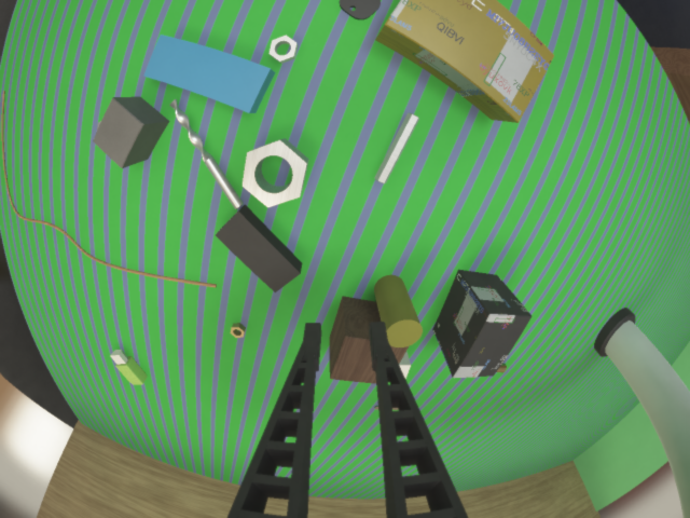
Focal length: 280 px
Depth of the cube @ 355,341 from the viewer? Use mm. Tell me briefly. From the lens, the cube @ 355,341 is about 198 millimeters away.
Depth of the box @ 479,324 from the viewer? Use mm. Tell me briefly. From the lens, the box @ 479,324 is about 189 millimeters away.
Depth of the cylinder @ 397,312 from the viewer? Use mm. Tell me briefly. From the lens, the cylinder @ 397,312 is about 191 millimeters away.
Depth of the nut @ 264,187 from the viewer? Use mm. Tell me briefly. From the lens, the nut @ 264,187 is about 180 millimeters away.
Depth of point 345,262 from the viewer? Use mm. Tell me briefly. From the lens, point 345,262 is about 225 millimeters away.
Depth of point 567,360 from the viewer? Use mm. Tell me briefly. From the lens, point 567,360 is about 328 millimeters away.
